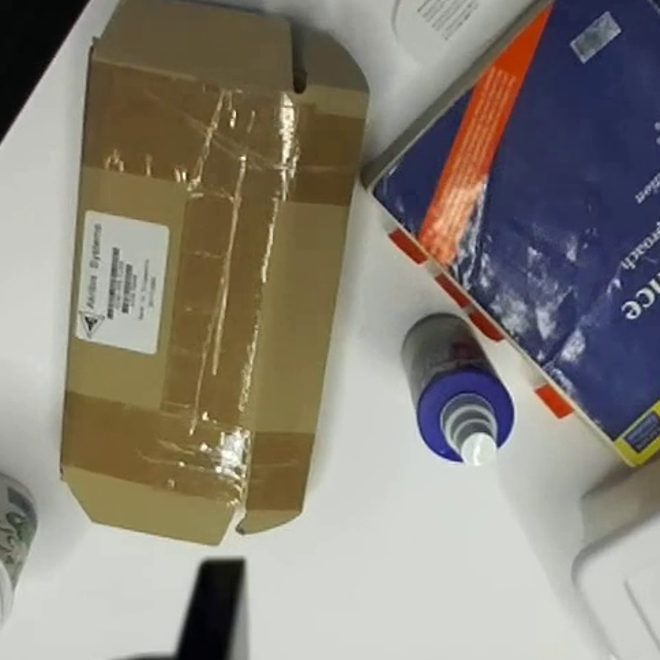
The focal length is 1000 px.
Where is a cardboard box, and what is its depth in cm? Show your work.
Position in the image: (216, 302)
Opposite edges: (74, 253), (336, 293)
Apparent size = √((336 - 74)² + (293 - 253)²) = 265 px
Physical size ≈ 15.3 cm
Depth = focal length · physical size / apparent size = 1000 · 15.3 / 265 = 57.7 cm
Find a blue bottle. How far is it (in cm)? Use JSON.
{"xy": [453, 385], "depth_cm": 50.8}
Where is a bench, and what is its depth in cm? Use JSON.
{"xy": [400, 617], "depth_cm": 71.1}
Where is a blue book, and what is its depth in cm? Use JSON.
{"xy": [625, 207], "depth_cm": 57.9}
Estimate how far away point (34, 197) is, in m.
0.610
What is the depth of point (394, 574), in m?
0.698
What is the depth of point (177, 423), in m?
0.601
